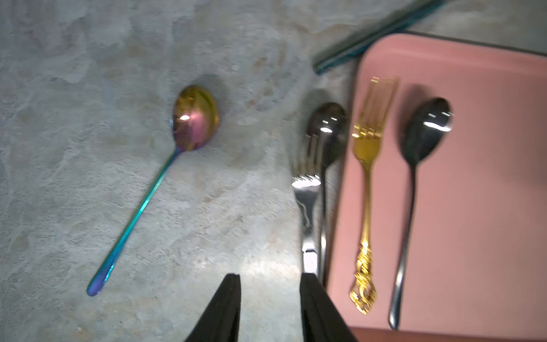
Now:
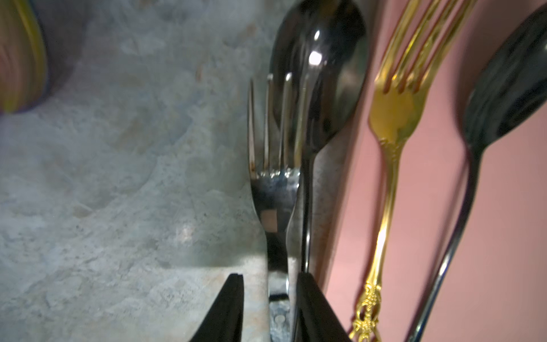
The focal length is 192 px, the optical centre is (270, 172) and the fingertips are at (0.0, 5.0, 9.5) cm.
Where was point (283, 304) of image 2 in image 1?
[312, 255]
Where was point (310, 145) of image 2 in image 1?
[325, 164]
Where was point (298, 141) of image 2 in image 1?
[319, 162]
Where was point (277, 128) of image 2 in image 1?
[308, 156]
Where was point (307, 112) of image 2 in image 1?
[322, 150]
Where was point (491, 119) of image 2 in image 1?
[415, 149]
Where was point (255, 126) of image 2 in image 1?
[297, 155]
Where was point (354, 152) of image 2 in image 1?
[347, 169]
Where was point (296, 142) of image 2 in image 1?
[317, 162]
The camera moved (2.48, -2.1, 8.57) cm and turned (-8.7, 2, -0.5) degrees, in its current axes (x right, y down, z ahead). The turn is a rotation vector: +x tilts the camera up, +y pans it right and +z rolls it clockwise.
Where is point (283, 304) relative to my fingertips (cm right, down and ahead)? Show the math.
In image 1: (312, 255)
Lens distortion: small
With the camera's turn undone = (312, 255) rotated by (8.7, -2, 0.5) degrees = (303, 222)
Disparity in y = 222 − 304 = -82 px
Pixels from centre = 222 − 172 = 50 px
Depth = (focal length × move down − pixels from centre × move ahead) ÷ disparity = (192 × (-2.1) − 50 × 8.57) ÷ (-82) = (-403.2 − 428.5) ÷ (-82) = -831.7 ÷ (-82) = 10.1 cm
Right of the camera ≈ 0.7 cm
Down from the camera ≈ 6.6 cm
From the fingertips = (right, down, depth) − fingertips = (0.7, 6.6, 10.1) − (0.0, 5.0, 9.5) = (0.7, 1.6, 0.6) cm
Between the fingers? maybe
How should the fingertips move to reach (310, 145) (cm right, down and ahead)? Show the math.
In image 1: (325, 164)
Lens distortion: small
With the camera's turn undone = (325, 164) rotated by (8.7, -2, 0.5) degrees = (319, 135)
Disparity in y = 135 − 145 = -10 px
Pixels from centre = 135 − 172 = -37 px
Depth = (focal length × move down − pixels from centre × move ahead) ÷ disparity = (192 × (-2.1) − (-37) × 8.57) ÷ (-10) = (-403.2 − (-317.09)) ÷ (-10) = -86.11 ÷ (-10) = 8.6 cm
Right of the camera = (x − centre x) × depth ÷ focal length = (310 − 270) × 8.6 ÷ 192 = 1.8 cm
Down from the camera = (y − centre y) × depth ÷ focal length = (145 − 172) × 8.6 ÷ 192 = -1.2 cm
From the fingertips = (right, down, depth) − fingertips = (1.8, -1.2, 8.6) − (0.0, 5.0, 9.5) = (1.8, -6.2, -0.9) cm
Between the fingers? no
